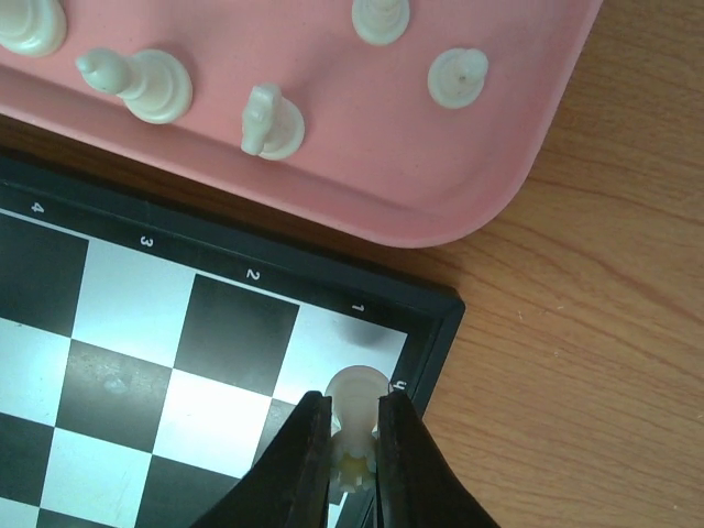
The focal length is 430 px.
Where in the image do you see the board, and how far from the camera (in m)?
(133,364), 0.131 m

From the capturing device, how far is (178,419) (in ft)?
0.443

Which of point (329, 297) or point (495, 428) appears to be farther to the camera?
point (495, 428)

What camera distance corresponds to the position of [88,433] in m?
0.136

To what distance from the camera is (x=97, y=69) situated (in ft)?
0.305

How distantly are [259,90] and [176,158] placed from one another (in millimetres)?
37

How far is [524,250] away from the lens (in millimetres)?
139

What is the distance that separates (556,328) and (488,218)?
0.052 m

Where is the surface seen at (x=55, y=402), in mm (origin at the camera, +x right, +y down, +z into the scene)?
(-93, 44, 134)

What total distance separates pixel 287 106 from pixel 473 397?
11.4 cm

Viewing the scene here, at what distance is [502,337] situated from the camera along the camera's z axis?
5.75 inches

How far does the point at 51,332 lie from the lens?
0.423 feet

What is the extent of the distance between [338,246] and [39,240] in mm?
87

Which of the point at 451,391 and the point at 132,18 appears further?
the point at 451,391

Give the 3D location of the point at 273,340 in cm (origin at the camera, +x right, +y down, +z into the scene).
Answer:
(-2.4, 2.3, 12.9)

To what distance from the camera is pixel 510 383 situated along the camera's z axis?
0.492 ft

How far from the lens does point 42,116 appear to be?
11.7cm
